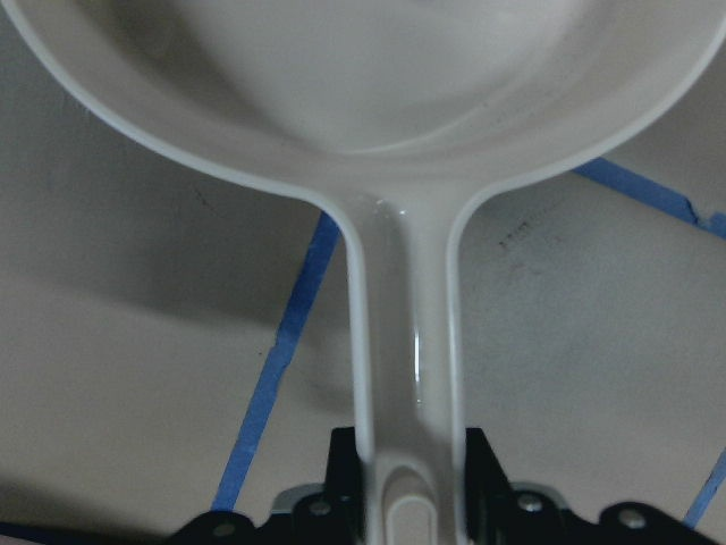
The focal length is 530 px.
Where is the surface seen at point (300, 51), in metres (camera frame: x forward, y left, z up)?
(0.192, 0.024, 0.081)

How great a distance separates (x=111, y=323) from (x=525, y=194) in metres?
0.18

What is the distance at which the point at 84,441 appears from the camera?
22.3 cm

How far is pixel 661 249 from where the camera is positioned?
9.28 inches

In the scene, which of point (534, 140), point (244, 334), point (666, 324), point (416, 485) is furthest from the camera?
point (666, 324)

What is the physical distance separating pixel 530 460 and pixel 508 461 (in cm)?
1.1

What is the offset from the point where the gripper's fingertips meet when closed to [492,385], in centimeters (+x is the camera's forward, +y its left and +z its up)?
(8.1, -4.6, 0.7)

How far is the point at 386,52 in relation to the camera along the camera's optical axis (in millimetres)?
195

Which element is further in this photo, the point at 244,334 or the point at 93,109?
the point at 244,334

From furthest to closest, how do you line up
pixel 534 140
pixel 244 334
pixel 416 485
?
pixel 244 334 → pixel 534 140 → pixel 416 485

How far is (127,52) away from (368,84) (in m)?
0.08

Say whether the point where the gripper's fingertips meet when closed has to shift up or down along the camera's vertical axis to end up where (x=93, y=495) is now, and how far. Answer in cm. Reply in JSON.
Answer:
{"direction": "down", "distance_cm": 3.9}

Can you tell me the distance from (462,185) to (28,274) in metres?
0.17

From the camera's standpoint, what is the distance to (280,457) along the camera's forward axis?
0.777 feet

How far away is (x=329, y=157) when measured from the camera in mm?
198

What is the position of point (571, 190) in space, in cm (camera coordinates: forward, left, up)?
(22.3, -8.7, 3.6)

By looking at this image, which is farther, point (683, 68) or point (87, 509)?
point (87, 509)

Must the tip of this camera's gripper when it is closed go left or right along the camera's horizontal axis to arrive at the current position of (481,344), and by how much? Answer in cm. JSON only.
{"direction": "right", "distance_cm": 3.9}

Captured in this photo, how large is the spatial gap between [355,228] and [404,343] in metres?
0.04

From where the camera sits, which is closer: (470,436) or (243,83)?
(470,436)

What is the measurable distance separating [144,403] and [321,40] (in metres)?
0.16

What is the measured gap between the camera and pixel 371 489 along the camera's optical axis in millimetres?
135

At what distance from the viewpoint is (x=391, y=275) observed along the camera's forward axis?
0.15 m

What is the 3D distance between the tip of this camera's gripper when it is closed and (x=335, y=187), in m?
0.09

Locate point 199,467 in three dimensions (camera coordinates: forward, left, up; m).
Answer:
(0.233, 0.074, -0.085)

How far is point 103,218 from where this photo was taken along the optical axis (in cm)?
20.2

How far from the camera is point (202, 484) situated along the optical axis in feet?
0.77
